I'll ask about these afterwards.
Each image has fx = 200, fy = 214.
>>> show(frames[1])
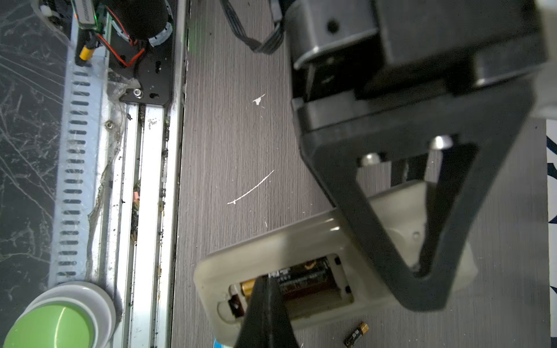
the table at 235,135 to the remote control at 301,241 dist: 21.0 centimetres
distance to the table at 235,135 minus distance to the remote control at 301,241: 18.4 centimetres
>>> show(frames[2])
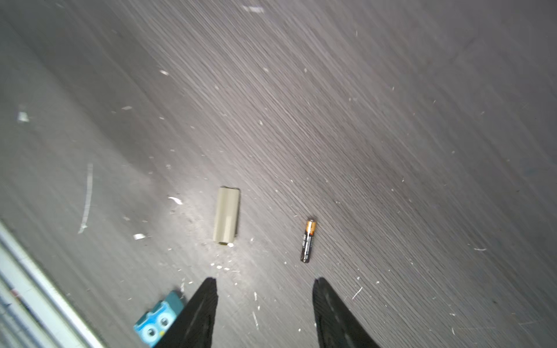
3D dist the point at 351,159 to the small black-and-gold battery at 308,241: 9.5 centimetres
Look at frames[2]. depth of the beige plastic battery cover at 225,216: 21.6 centimetres
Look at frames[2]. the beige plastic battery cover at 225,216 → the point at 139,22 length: 22.4 centimetres
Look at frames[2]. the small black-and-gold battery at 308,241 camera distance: 20.9 centimetres
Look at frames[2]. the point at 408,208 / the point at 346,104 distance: 12.4 centimetres
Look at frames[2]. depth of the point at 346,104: 20.9 centimetres
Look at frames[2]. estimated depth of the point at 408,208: 21.0 centimetres
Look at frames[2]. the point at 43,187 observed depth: 23.3 centimetres
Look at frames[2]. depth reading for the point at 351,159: 21.1 centimetres
